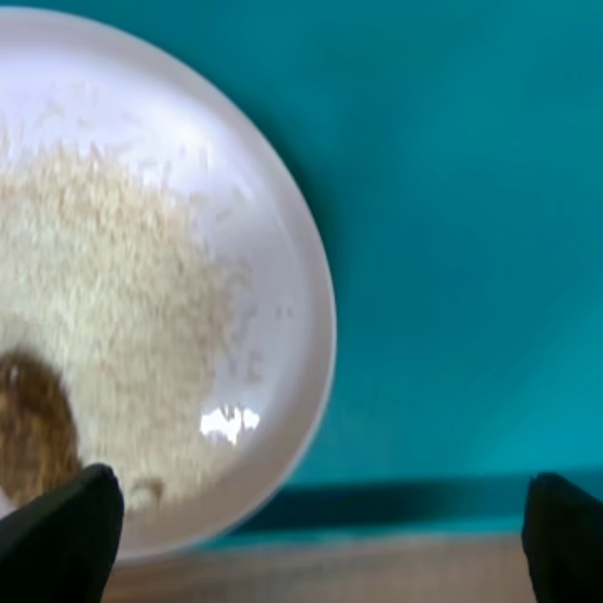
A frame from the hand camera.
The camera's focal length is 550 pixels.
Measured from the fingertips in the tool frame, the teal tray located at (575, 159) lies 8.2 centimetres to the right, 3.6 centimetres up and 10.9 centimetres forward.
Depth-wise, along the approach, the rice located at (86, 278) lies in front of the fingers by 9.5 centimetres.
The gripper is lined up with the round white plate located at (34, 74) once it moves 8.7 centimetres to the left and 6.2 centimetres up.
